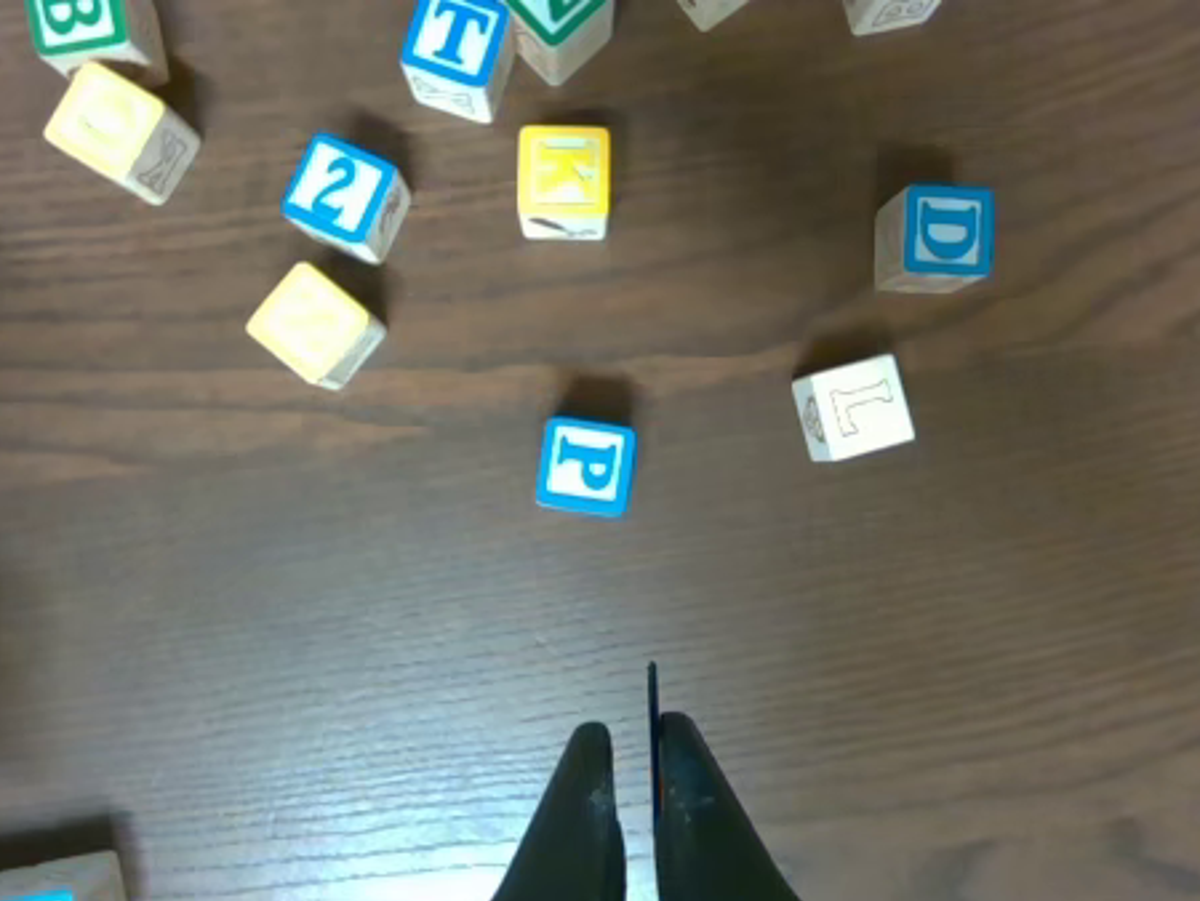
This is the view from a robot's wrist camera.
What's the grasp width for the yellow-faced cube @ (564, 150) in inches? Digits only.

1.2

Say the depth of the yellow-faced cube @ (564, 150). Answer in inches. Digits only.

11.4

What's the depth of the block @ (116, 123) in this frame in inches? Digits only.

11.1

